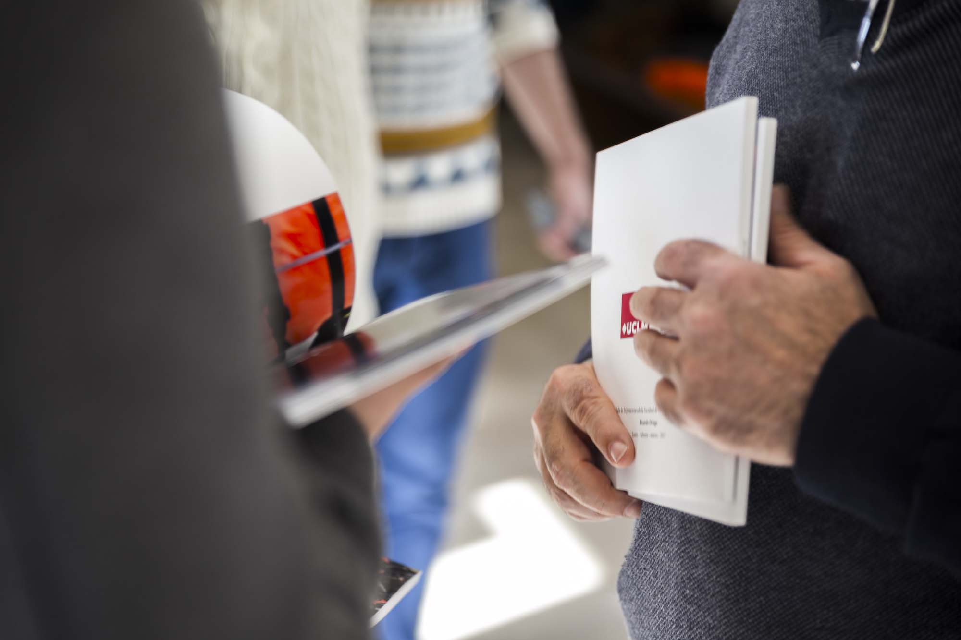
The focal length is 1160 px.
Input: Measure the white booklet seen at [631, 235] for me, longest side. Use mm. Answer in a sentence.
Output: The overall length of the white booklet seen at [631, 235] works out to 205 millimetres.
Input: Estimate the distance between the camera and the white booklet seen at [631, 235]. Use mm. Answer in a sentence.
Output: The white booklet seen at [631, 235] is at a depth of 643 millimetres.
